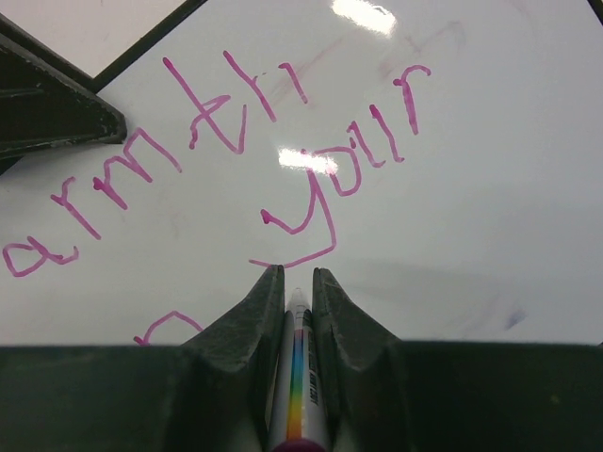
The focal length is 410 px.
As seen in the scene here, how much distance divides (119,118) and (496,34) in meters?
0.192

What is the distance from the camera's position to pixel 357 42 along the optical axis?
0.660ft

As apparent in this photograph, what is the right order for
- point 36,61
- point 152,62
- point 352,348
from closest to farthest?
point 352,348
point 36,61
point 152,62

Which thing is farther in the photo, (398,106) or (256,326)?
(398,106)

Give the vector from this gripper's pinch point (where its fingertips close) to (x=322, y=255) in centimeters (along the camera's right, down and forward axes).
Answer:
(1.3, -0.2, 6.4)

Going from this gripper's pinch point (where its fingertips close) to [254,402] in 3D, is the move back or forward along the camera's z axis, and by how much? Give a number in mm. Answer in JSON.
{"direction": "back", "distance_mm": 94}

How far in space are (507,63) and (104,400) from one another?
0.785 feet

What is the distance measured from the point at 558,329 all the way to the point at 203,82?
0.241m

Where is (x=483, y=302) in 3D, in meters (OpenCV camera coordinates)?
(0.103, 0.043, 0.229)

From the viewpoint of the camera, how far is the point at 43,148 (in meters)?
0.178

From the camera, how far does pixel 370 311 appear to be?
22.1 centimetres

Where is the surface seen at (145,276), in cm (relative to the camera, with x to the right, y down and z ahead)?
(-7.8, 2.5, 20.5)

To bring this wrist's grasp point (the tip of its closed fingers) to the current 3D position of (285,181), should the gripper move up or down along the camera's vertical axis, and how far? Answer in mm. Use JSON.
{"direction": "up", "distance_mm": 40}

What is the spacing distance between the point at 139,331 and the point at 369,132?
0.155 metres

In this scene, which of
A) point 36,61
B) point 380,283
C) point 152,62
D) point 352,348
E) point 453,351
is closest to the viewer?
point 453,351

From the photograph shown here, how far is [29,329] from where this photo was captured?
0.663 ft

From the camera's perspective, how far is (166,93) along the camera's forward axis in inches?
7.66

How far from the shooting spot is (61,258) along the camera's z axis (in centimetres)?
19.9

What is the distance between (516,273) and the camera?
9.01 inches

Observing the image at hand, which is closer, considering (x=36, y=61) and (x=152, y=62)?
(x=36, y=61)

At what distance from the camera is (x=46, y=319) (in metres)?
0.202

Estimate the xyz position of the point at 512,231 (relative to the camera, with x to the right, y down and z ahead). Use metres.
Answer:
(0.117, 0.003, 0.225)

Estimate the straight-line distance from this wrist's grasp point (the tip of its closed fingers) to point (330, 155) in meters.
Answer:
0.080

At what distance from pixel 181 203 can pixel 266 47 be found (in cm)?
8.6

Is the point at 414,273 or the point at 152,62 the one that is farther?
the point at 414,273

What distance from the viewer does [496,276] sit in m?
0.227

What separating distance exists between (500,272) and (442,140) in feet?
0.268
